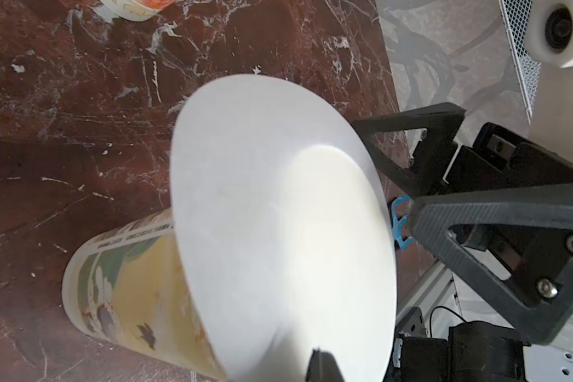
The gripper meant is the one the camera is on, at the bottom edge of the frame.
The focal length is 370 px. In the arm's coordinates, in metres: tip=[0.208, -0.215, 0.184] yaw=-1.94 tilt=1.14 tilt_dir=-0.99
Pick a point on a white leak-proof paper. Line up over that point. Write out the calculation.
White leak-proof paper: pixel (282, 223)
Going straight down, the gripper lands at: (30, 343)
Error right in the picture: about -0.005 m, after correcting for the viewing angle (in raw pixels, the point is right of the landing spot)
Error up in the picture: about 0.036 m
Picture right, in the arm's axes = (cos(yaw), sin(yaw)) = (cos(-1.94), sin(-1.94)) = (-0.361, -0.933)
Picture up, in the arm's axes = (-sin(yaw), cos(yaw)) = (0.933, -0.361)
Move = error right * picture right + error up * picture up = -0.005 * (-0.361, -0.933) + 0.036 * (0.933, -0.361) = (0.035, -0.008) m
New position = tip + move = (0.208, -0.215) + (0.035, -0.008) = (0.243, -0.223) m
Distance to move = sqrt(0.035^2 + (-0.008)^2) = 0.036 m
Lined up to begin with (within 0.02 m)? 0.036 >= 0.02, so no
